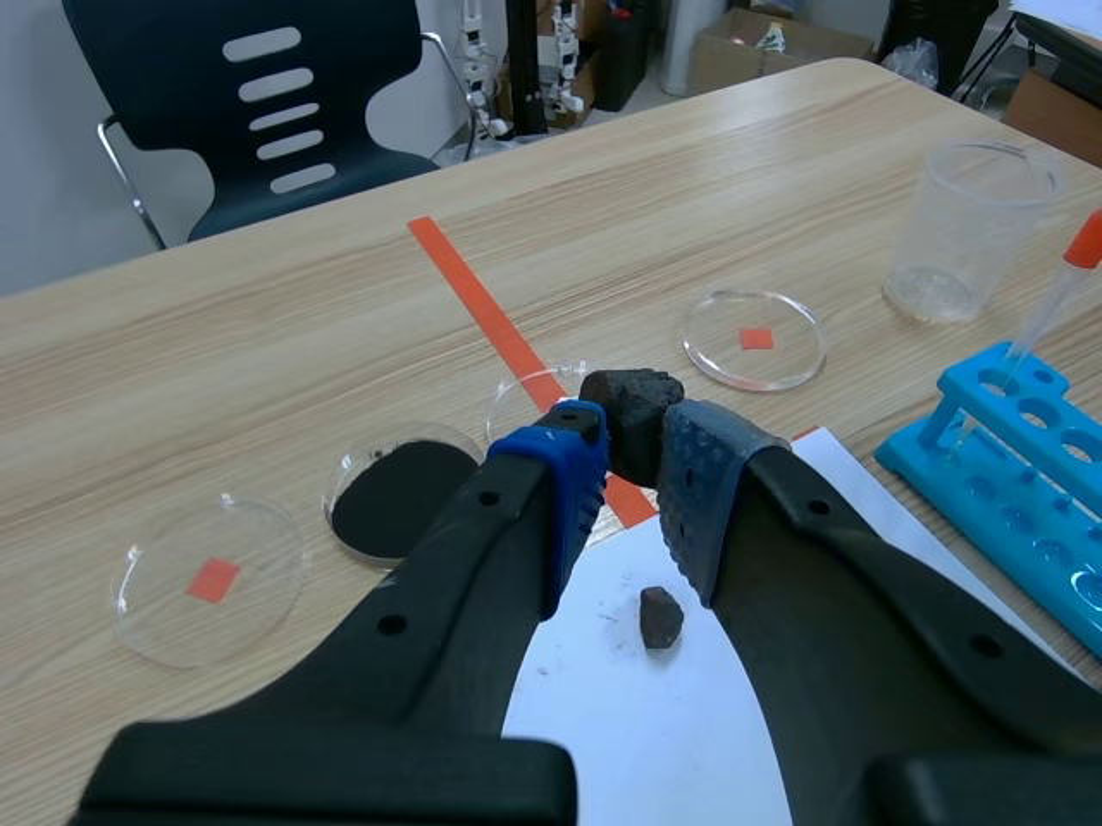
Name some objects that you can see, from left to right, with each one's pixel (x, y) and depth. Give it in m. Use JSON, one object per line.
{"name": "clear petri dish", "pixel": [217, 575], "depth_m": 0.332}
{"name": "black chair", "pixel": [274, 97], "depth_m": 0.997}
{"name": "clear petri dish", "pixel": [386, 491], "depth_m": 0.363}
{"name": "clear petri dish", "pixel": [512, 406], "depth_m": 0.405}
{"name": "white paper sheet", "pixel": [681, 735], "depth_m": 0.283}
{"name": "cardboard box", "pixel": [725, 54], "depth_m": 2.033}
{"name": "clear petri dish", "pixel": [741, 339], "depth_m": 0.439}
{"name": "clear plastic cup", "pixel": [975, 207], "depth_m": 0.383}
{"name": "blue test tube rack", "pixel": [1011, 463], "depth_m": 0.355}
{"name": "cardboard box", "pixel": [1039, 107], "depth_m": 0.947}

